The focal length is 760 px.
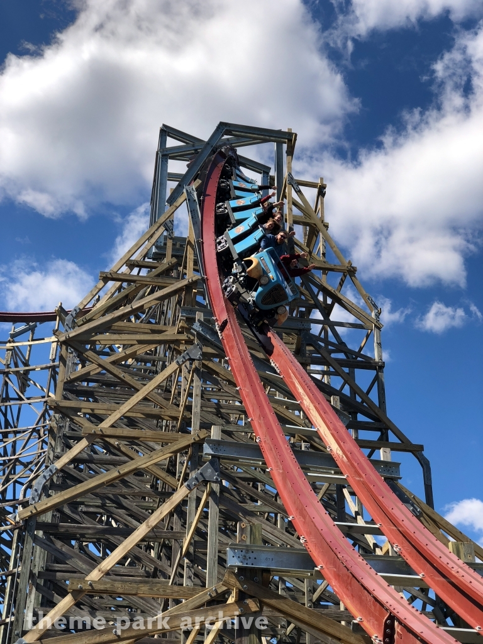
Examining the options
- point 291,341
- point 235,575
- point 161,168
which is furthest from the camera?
point 161,168

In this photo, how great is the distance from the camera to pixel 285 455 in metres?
8.16

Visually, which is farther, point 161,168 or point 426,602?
point 161,168

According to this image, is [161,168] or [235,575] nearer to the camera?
[235,575]

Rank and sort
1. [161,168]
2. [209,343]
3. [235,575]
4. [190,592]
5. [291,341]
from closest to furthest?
[235,575] < [190,592] < [209,343] < [291,341] < [161,168]

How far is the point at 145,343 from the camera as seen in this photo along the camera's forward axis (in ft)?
36.9

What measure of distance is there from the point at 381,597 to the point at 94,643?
9.31ft

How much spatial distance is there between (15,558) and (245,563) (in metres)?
8.69

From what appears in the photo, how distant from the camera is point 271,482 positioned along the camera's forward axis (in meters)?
10.1

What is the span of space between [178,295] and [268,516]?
4.44 m

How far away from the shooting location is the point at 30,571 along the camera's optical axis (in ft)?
31.4

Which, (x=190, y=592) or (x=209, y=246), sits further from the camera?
(x=209, y=246)

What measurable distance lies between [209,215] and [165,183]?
15.1 ft

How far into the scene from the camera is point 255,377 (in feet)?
31.8

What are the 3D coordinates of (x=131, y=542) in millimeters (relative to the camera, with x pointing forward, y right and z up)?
(8625, -1245, -2486)

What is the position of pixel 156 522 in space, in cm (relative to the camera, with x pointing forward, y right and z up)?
(873, -97, -229)

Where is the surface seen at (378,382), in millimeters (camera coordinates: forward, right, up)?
(12867, 2302, -1011)

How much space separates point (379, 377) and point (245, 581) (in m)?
7.04

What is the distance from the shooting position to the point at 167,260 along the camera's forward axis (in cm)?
1336

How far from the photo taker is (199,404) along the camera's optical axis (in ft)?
32.8

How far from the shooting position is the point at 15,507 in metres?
16.3

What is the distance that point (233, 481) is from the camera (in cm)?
1007

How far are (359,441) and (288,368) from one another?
2164mm
